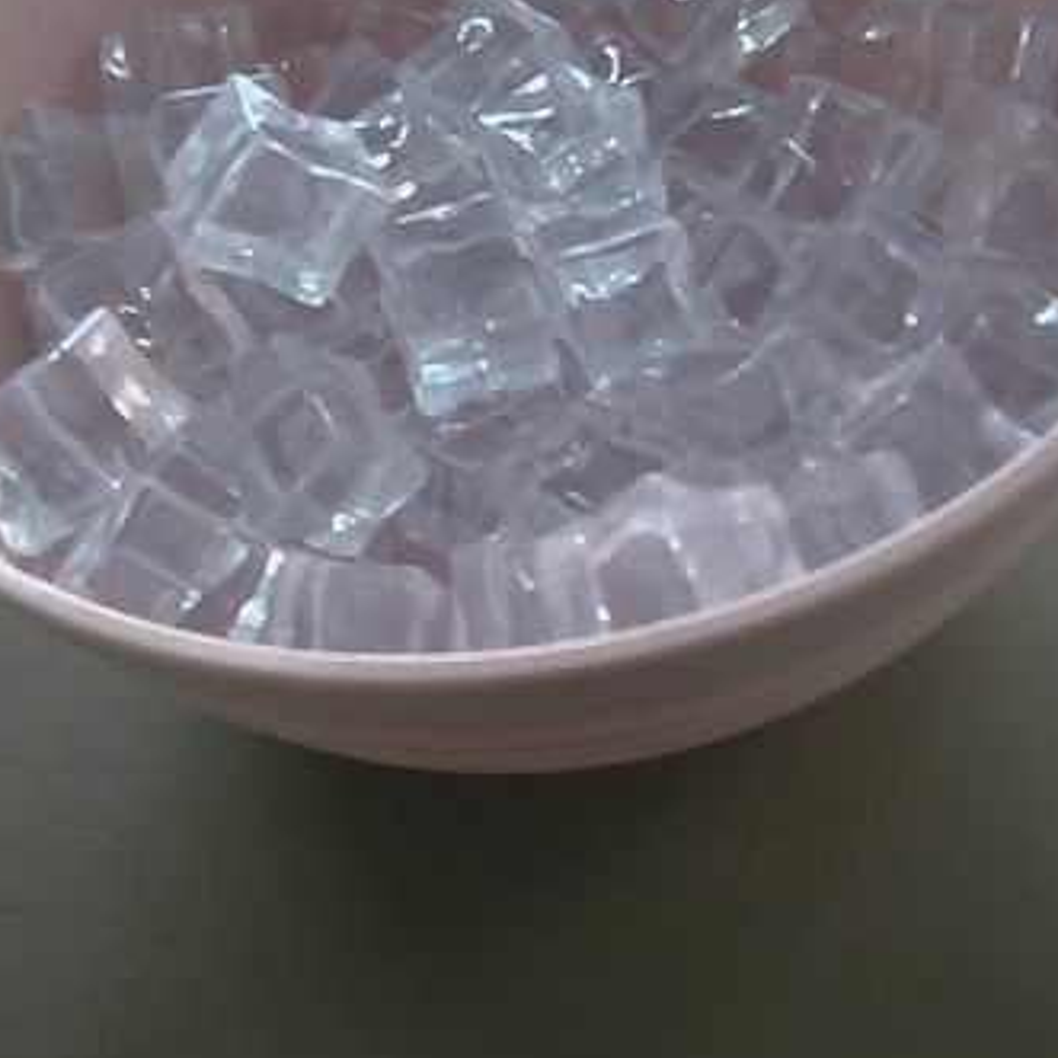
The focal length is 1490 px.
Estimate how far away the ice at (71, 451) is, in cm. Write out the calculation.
Actual size ≈ 2.1 cm
Edges: (6, 380), (109, 493)
Size in pixels = sqrt((109 - 6)^2 + (493 - 380)^2) = 153 px
Depth = focal length * actual size / size in pixels = 1490 * 2.1 / 153 = 20.5 cm
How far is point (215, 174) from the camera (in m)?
0.237
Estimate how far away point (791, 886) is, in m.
0.227
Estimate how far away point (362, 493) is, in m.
0.213
